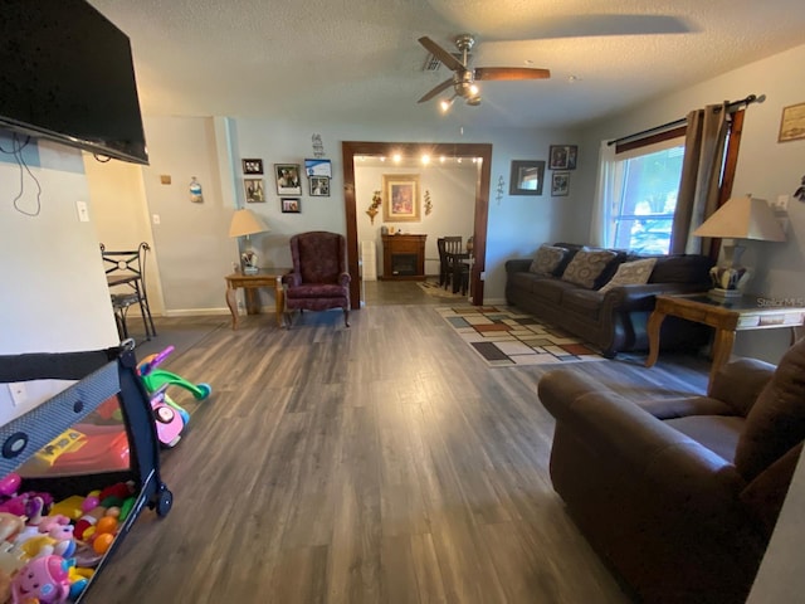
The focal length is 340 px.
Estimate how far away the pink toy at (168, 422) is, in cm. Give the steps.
Edge pixels: (162, 390), (173, 447)
Actual size ~ 30.2 cm
Size in pixels = sqrt((173 - 162)**2 + (447 - 390)**2) = 58 px
Distance = focal length * actual size / size in pixels = 340 * 30.2 / 58 = 177.0 cm
